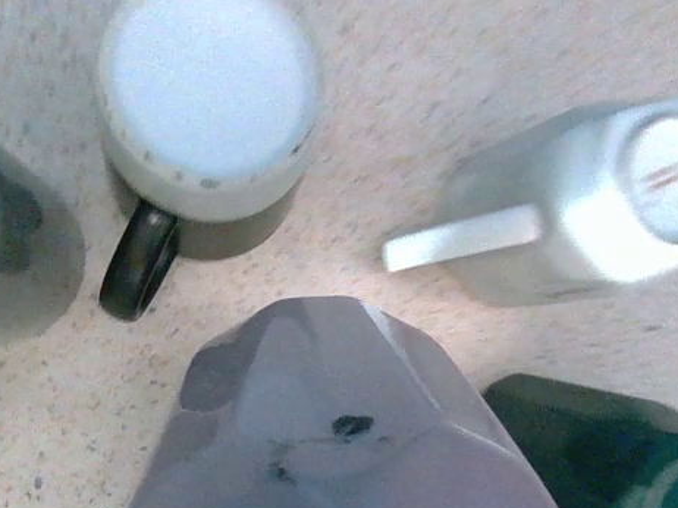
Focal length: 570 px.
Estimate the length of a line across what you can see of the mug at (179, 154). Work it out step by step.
True span ≈ 6.6 cm
Edge pixels: (106, 154), (308, 154)
Span in pixels = 308 - 106 = 202 px
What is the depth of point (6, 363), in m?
0.25
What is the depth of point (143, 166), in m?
0.17
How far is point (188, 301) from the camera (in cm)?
26.7
